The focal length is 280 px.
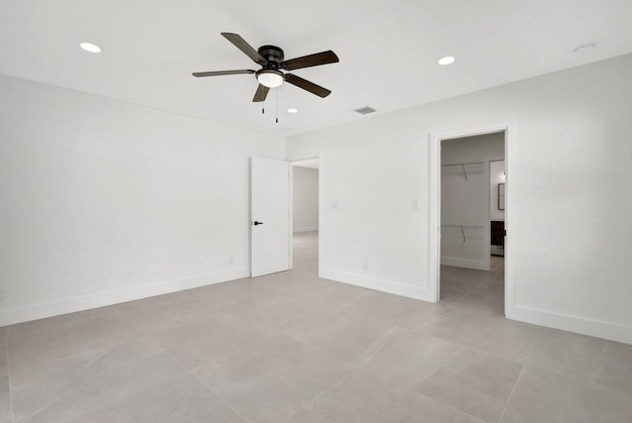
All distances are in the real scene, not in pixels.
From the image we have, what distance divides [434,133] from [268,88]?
2282 millimetres

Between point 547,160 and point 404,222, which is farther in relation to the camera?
point 404,222

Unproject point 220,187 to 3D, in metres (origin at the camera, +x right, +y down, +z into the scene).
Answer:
(-1.58, -0.40, 4.67)

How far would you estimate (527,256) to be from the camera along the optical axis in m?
3.04

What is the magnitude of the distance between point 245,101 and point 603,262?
4260 mm

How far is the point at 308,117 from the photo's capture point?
4.32 metres

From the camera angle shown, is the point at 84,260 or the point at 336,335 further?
the point at 84,260

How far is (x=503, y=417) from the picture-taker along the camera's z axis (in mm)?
1675

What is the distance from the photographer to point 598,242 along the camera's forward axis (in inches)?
105

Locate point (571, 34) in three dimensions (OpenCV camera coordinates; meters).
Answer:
(2.04, -1.41, 2.22)

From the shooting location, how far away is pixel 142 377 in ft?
6.90

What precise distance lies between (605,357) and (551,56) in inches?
105

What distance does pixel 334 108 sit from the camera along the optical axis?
3.92 metres

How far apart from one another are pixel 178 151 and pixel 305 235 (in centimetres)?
689

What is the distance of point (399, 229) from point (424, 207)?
1.57ft

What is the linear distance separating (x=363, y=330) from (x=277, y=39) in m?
2.79

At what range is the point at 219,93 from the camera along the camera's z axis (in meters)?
3.41

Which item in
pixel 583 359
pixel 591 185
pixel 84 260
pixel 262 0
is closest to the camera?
pixel 262 0

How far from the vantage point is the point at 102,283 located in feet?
11.7

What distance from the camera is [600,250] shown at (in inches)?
105

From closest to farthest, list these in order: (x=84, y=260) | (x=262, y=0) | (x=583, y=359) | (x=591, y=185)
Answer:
(x=262, y=0), (x=583, y=359), (x=591, y=185), (x=84, y=260)

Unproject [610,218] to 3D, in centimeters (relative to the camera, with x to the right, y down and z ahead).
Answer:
(278, 7, 262)

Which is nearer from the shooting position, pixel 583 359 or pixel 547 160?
pixel 583 359
